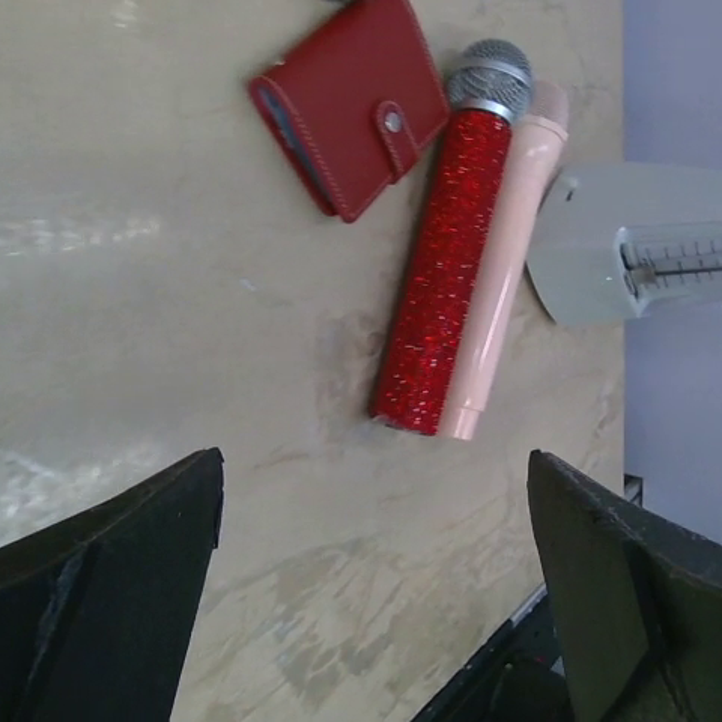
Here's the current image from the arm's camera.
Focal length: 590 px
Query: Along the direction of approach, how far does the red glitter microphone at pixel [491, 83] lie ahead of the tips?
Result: 25.0cm.
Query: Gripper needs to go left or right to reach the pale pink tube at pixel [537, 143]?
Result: Right.
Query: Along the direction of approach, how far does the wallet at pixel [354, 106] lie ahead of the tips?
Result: 19.9cm.
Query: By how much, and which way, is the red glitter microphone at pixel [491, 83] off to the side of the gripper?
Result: 5.7cm right.
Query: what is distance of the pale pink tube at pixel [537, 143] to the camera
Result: 36.1cm.
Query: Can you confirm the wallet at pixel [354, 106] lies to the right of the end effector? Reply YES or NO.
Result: NO.
